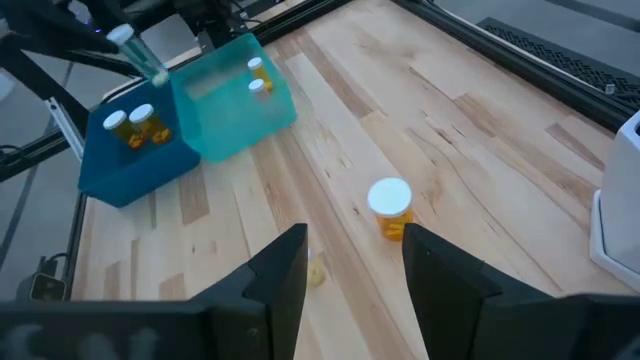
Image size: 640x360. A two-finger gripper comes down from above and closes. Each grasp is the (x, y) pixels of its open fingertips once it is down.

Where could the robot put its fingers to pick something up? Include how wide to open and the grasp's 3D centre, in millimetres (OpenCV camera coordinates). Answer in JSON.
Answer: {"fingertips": [[363, 216], [422, 204]], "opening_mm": 65, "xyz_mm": [77, 29, 356]}

